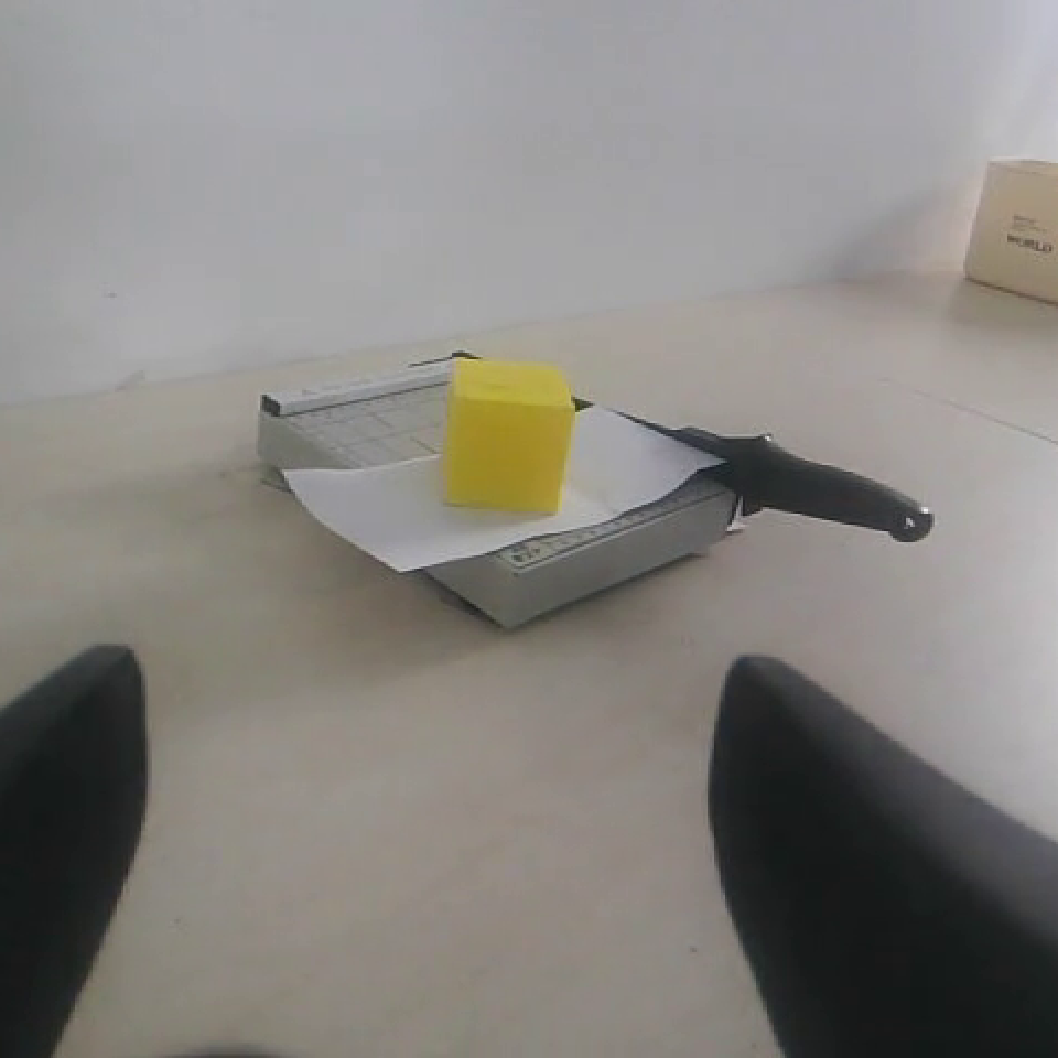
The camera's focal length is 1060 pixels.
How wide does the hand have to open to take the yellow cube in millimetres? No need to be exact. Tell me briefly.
Roughly 63 millimeters.

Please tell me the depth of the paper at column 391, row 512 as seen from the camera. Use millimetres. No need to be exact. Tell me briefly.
538 millimeters, roughly.

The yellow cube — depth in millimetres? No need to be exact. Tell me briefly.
Looks like 530 millimeters.

